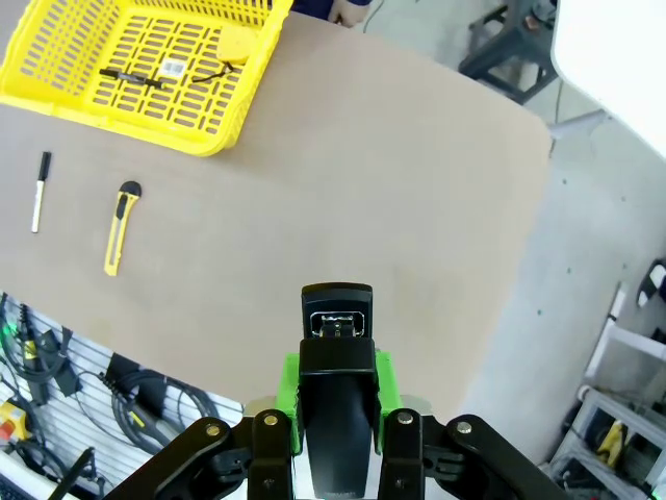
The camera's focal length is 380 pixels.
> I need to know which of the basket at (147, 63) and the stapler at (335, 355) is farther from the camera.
basket
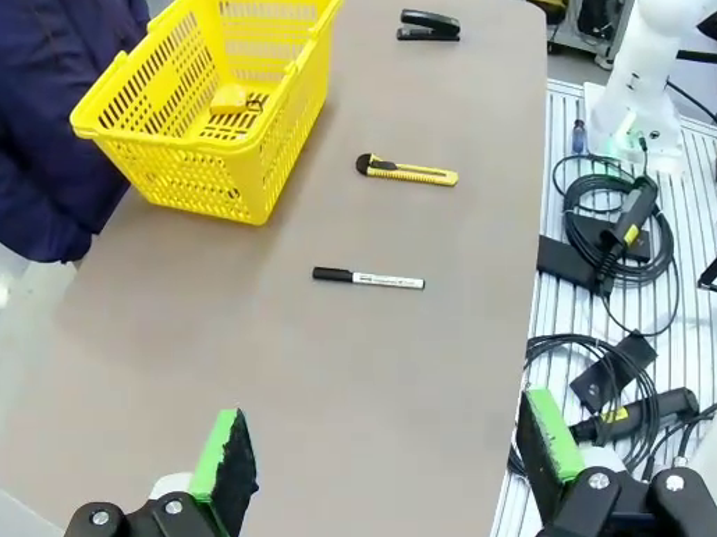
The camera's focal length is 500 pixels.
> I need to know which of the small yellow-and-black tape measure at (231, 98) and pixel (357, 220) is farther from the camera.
small yellow-and-black tape measure at (231, 98)
